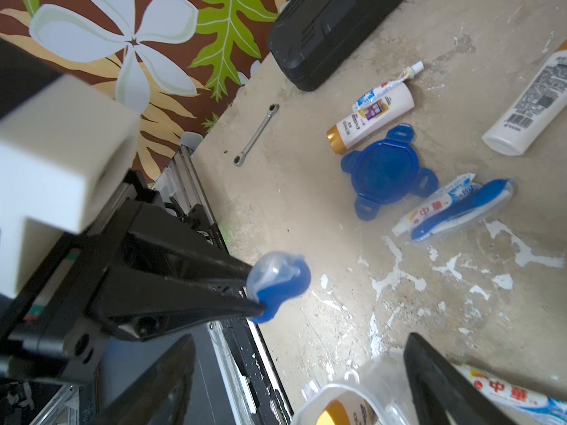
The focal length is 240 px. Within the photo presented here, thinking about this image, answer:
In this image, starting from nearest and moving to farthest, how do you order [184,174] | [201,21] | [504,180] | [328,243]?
[504,180]
[328,243]
[201,21]
[184,174]

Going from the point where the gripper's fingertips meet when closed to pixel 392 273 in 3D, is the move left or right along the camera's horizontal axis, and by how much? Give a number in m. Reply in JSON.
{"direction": "right", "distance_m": 0.124}

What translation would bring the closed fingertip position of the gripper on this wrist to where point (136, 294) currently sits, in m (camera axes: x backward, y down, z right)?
(-0.020, -0.015, -0.074)

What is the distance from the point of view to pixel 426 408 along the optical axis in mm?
79

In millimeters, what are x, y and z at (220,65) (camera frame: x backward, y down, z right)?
(-569, -321, -144)

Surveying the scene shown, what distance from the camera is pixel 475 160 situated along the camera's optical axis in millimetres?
257

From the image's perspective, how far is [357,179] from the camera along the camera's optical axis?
33.0 cm

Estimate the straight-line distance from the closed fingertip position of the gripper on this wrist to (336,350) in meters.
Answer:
0.235

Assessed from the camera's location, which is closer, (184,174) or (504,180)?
(504,180)

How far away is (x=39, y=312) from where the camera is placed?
0.104 m

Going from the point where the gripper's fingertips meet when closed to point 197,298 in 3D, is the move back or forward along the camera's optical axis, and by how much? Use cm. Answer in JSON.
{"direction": "forward", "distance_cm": 3.1}

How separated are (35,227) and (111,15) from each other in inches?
20.77

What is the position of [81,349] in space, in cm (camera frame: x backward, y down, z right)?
(-10.9, 5.5, -8.7)

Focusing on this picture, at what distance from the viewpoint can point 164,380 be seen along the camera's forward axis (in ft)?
0.254

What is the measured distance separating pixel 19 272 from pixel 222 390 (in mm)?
365

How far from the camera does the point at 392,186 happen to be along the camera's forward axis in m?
0.299

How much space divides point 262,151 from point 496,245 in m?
0.377

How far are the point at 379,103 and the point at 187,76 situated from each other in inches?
17.43

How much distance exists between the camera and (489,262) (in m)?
0.229

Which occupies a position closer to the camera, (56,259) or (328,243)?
(56,259)

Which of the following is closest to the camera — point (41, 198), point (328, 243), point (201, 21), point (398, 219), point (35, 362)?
point (41, 198)

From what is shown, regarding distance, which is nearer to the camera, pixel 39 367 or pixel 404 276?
pixel 39 367

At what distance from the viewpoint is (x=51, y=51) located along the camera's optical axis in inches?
17.06

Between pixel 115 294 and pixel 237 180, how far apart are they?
0.386 meters

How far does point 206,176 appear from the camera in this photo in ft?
1.815

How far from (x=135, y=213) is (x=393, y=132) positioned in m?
0.312

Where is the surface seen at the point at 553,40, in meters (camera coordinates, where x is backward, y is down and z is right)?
(-0.242, -0.175, 0.295)
